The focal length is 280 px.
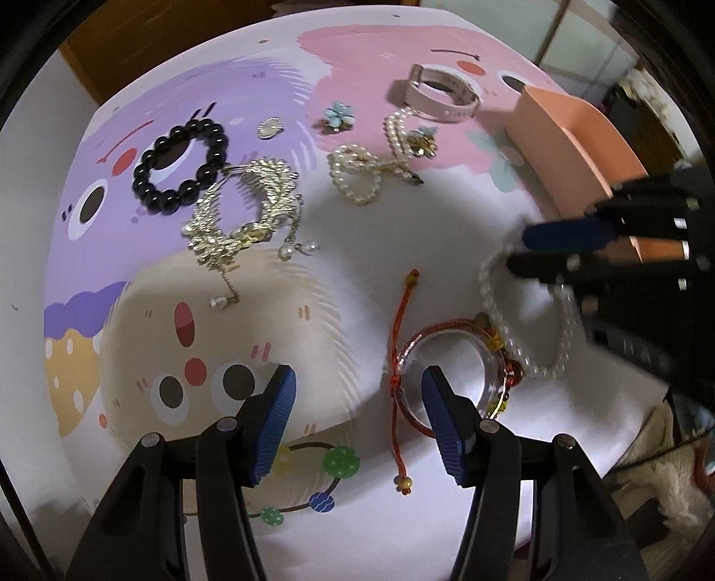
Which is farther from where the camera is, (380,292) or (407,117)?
(407,117)

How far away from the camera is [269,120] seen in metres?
0.17

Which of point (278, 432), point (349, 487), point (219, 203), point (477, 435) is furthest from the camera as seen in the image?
point (219, 203)

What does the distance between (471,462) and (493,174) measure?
0.575 feet

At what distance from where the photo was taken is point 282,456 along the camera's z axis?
118 mm

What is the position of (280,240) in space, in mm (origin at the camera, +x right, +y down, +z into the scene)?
(-41, -35, 143)

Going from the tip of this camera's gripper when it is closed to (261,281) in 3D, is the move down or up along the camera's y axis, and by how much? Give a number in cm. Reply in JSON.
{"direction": "up", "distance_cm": 4.6}

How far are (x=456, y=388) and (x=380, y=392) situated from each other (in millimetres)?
38

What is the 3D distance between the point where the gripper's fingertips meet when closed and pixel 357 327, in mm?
24

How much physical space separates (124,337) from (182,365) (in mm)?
55

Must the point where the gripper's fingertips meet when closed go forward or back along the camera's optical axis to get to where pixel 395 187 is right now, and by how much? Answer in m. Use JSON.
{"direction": "forward", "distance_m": 0.021}

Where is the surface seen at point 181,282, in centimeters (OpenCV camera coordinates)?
(-10.2, -1.3, 13.8)

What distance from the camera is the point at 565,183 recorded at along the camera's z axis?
13.5cm

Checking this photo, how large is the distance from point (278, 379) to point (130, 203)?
19.0cm

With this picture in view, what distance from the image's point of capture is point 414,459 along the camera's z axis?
0.12 meters

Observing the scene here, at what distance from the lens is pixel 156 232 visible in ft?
0.48

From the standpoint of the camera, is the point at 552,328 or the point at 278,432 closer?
the point at 278,432

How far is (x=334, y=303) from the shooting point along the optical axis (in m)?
0.14

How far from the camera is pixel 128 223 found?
0.486 feet

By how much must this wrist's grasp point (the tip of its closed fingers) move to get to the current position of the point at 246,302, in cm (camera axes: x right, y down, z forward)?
(-5.6, -3.5, 0.5)

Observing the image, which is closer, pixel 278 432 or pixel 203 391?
pixel 278 432

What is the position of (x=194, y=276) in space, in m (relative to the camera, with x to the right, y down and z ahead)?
(-0.092, -0.015, 0.138)

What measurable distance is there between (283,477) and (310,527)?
0.03 m

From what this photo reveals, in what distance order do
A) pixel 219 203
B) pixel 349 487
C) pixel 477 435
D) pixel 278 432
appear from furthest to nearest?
pixel 219 203 → pixel 349 487 → pixel 278 432 → pixel 477 435

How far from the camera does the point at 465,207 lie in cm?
15.0

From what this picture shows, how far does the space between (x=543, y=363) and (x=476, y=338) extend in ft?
0.16

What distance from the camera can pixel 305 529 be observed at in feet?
0.35
